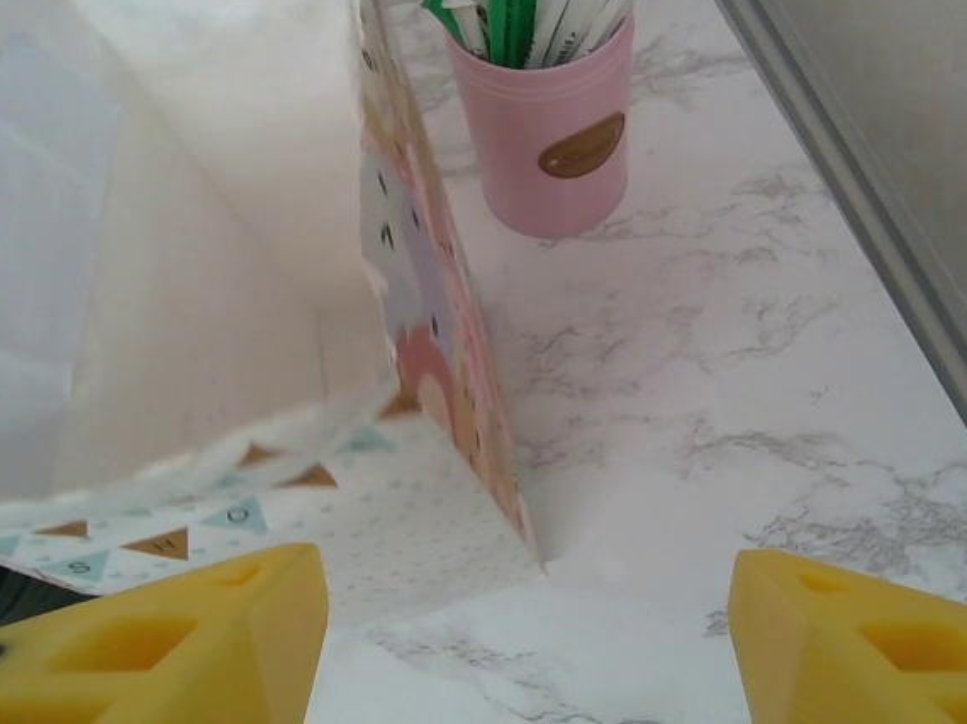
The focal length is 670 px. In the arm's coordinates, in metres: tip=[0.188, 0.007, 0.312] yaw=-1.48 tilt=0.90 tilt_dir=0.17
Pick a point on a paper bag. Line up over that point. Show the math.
Paper bag: pixel (216, 338)
Spot straight below the gripper: (588, 637)
Error right in the picture ≈ -0.147 m
Error up in the picture ≈ 0.110 m
Picture right, in the arm's axes = (cos(yaw), sin(yaw)) = (cos(-1.48), sin(-1.48)) = (0.091, -0.996)
Picture up, in the arm's axes = (-sin(yaw), cos(yaw)) = (0.996, 0.091)
Move = error right * picture right + error up * picture up = -0.147 * (0.091, -0.996) + 0.110 * (0.996, 0.091) = (0.096, 0.156) m
Target = tip + move = (0.188, 0.007) + (0.096, 0.156) = (0.284, 0.163) m
Distance to move = sqrt(0.096^2 + 0.156^2) = 0.183 m
Lined up before moving (within 0.02 m)? 0.183 >= 0.02, so no
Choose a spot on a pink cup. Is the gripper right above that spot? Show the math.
Pink cup: pixel (548, 126)
Spot straight below the gripper: (588, 637)
Error right in the picture ≈ -0.008 m
Error up in the picture ≈ 0.251 m
Picture right, in the arm's axes = (cos(yaw), sin(yaw)) = (cos(-1.48), sin(-1.48)) = (0.091, -0.996)
Picture up, in the arm's axes = (-sin(yaw), cos(yaw)) = (0.996, 0.091)
Move = error right * picture right + error up * picture up = -0.008 * (0.091, -0.996) + 0.251 * (0.996, 0.091) = (0.249, 0.031) m
Target = tip + move = (0.188, 0.007) + (0.249, 0.031) = (0.437, 0.038) m
Distance to move = sqrt(0.249^2 + 0.031^2) = 0.251 m
Lined up (within 0.02 m)? 0.251 >= 0.02, so no
